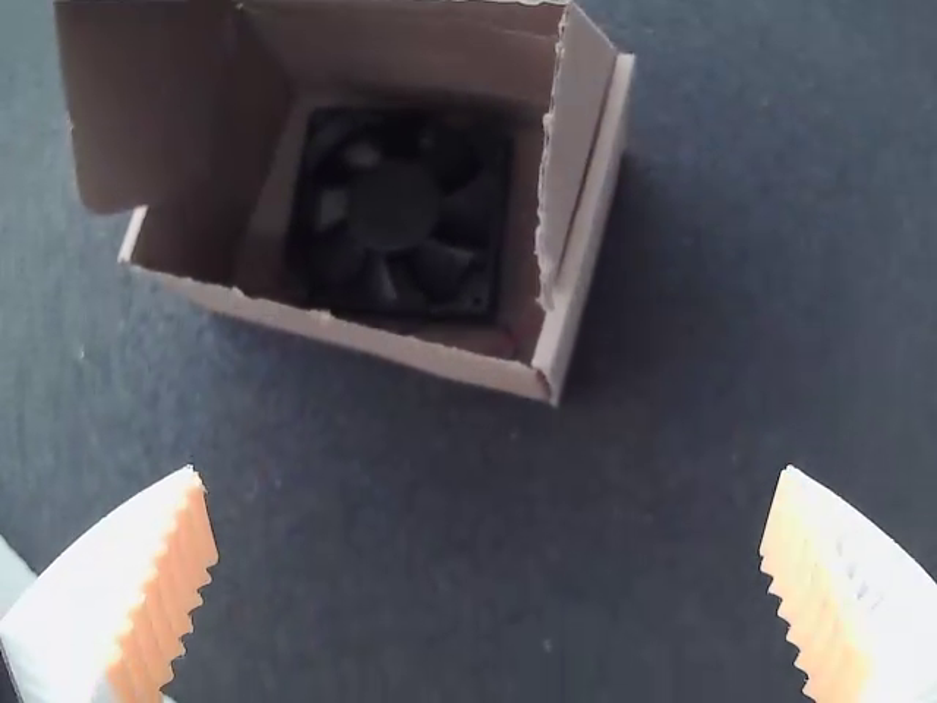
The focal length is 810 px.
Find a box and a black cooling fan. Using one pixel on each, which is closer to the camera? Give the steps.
Box: at (191, 94), depth ≈ 28.9 cm
Black cooling fan: at (401, 189), depth ≈ 34.0 cm
Comparison: 28.9 < 34.0
Closer to the camera: box
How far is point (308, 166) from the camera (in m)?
0.35
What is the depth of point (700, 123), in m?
0.36
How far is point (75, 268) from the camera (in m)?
0.39
